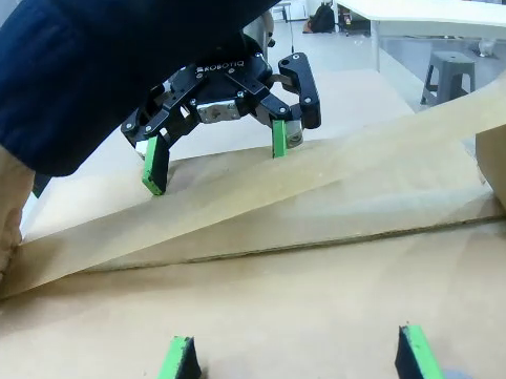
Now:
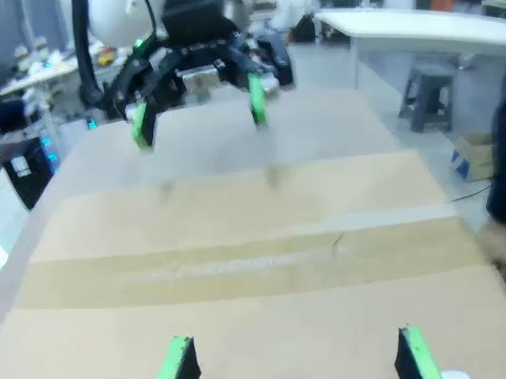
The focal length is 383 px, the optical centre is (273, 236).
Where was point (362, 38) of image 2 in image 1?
[382, 21]
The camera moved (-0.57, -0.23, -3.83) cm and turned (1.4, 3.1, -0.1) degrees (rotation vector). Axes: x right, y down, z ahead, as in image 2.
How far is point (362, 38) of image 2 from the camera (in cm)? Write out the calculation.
In image 1: (382, 21)
Lens distortion: too large to triangulate
Depth ~ 120.2 cm
